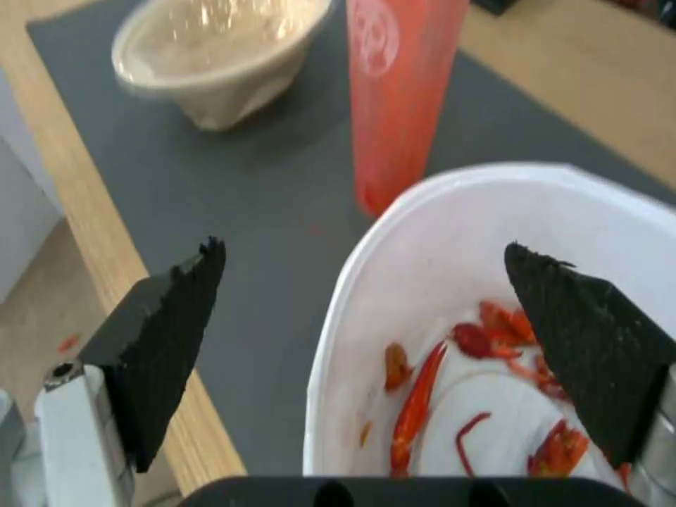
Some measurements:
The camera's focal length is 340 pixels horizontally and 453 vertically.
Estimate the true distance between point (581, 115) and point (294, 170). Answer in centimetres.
approx. 29.9 cm
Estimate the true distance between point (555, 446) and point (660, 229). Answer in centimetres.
approx. 10.5 cm
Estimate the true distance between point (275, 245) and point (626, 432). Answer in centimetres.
approx. 24.5 cm
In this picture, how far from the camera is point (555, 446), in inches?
approx. 7.8 in
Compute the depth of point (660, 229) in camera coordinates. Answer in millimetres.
approx. 179 mm
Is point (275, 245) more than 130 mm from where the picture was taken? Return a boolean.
true
